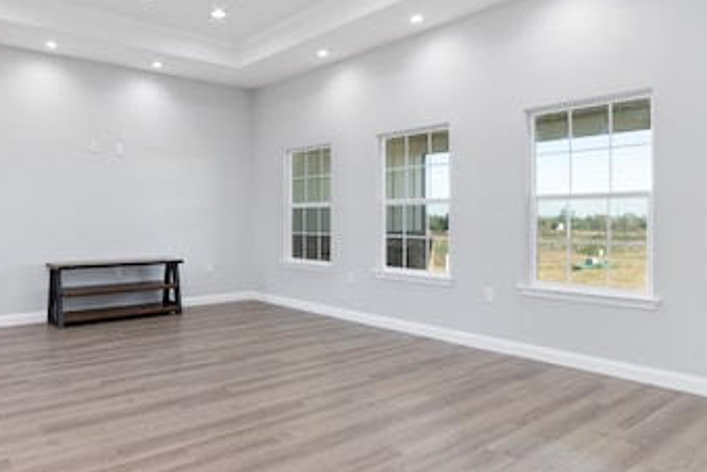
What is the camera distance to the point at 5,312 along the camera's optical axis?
5.06 m

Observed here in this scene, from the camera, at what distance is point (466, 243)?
5.26m

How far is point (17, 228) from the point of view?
5162 mm

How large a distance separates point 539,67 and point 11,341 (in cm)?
530

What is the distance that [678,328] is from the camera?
4172 mm

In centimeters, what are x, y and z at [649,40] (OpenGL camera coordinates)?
(202, 140, -426)

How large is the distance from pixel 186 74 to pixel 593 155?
186 inches

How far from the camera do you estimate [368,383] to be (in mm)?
3883

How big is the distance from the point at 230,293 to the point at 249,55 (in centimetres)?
323

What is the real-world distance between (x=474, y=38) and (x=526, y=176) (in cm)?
139

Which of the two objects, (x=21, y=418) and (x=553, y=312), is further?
(x=553, y=312)

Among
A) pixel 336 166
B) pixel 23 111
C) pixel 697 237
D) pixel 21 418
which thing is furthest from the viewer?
pixel 336 166

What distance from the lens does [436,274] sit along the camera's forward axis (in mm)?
5573

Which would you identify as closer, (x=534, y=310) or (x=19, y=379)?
(x=19, y=379)

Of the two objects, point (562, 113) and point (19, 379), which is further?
point (562, 113)

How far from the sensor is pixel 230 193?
7303mm

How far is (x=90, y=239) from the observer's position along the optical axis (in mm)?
5814

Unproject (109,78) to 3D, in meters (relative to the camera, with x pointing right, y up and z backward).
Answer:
(-3.02, 1.94, -5.93)

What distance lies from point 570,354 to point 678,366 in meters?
0.68

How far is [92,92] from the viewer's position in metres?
5.77

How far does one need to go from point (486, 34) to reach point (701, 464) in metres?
3.64

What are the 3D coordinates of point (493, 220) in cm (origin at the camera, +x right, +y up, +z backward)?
(116, 15, -508)

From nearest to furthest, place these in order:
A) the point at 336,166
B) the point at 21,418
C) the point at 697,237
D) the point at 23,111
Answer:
the point at 21,418, the point at 697,237, the point at 23,111, the point at 336,166
